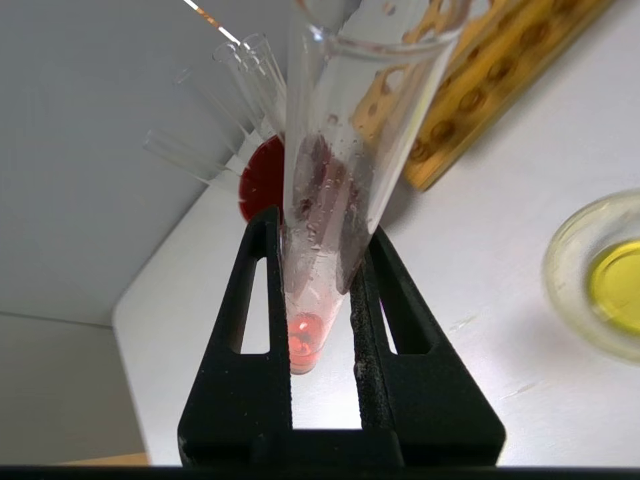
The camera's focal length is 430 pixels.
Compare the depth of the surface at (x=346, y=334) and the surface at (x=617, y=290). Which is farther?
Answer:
surface at (x=346, y=334)
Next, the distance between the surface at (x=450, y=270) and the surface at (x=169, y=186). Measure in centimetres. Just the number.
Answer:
33.2
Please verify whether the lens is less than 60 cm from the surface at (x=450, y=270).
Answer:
yes
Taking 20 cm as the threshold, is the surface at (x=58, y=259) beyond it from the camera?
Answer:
yes
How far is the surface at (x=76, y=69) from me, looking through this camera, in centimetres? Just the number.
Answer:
36.0
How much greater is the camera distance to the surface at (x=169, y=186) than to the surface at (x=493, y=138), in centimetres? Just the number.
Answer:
15.9
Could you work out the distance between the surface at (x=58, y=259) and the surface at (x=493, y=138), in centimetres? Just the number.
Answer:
46.9
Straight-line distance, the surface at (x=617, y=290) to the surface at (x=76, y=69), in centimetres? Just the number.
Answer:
44.0
